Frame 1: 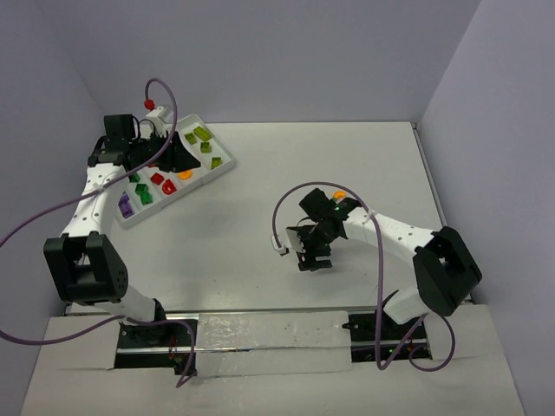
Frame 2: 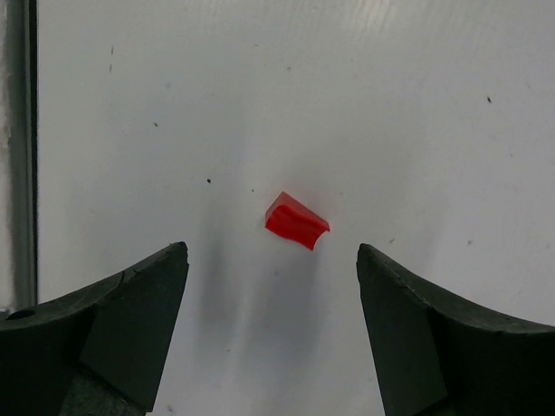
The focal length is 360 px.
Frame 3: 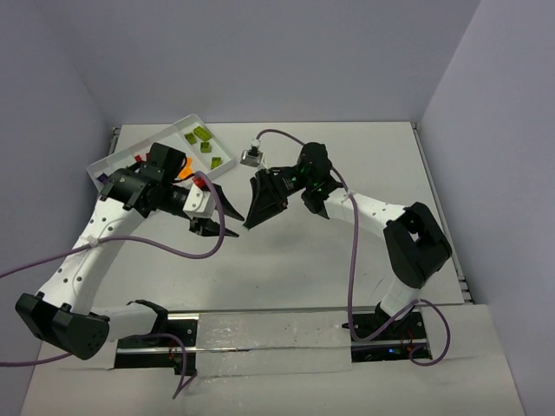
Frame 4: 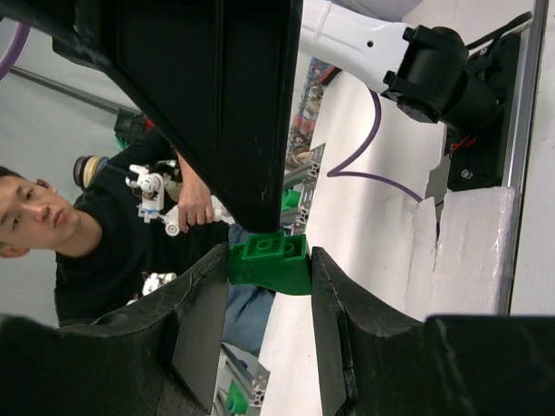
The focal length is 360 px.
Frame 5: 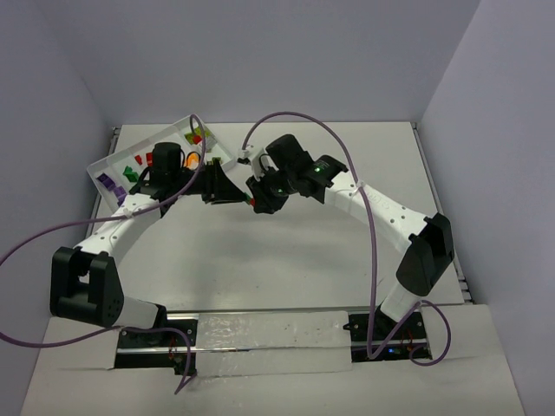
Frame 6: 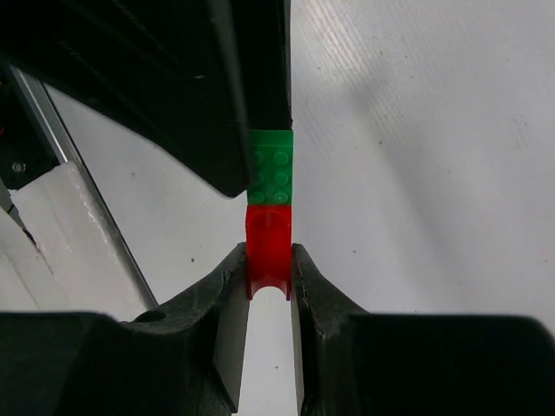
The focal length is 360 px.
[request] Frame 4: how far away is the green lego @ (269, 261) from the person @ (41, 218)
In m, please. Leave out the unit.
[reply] 0.861
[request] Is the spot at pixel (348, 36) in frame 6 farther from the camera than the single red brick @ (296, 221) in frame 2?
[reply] Yes.
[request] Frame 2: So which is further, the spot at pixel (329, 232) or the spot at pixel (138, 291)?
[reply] spot at pixel (329, 232)
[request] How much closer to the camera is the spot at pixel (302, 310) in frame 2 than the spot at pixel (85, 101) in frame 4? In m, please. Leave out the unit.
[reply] 2.027
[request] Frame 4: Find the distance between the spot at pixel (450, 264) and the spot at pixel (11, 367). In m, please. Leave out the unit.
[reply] 0.447
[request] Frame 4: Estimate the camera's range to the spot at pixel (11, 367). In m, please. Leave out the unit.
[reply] 0.035
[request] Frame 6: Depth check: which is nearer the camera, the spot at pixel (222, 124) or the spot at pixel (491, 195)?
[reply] spot at pixel (222, 124)
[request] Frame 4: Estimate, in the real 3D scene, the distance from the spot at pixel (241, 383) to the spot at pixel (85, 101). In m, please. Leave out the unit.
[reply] 2.090
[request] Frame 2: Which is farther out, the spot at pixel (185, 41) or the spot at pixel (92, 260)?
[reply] spot at pixel (92, 260)
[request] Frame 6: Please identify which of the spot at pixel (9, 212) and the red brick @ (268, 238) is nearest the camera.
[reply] red brick @ (268, 238)
